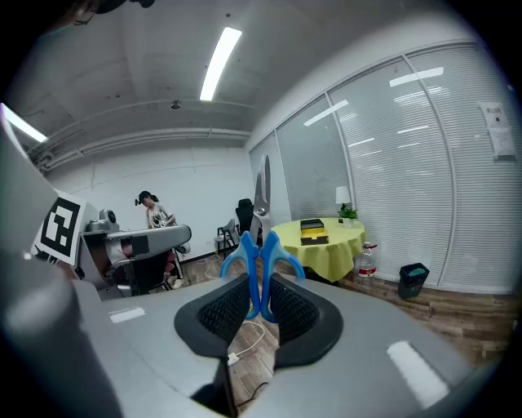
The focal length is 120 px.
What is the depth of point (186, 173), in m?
2.51
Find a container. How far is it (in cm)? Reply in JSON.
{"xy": [313, 231], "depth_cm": 102.1}
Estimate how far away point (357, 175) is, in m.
1.18
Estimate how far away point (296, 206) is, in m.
2.07
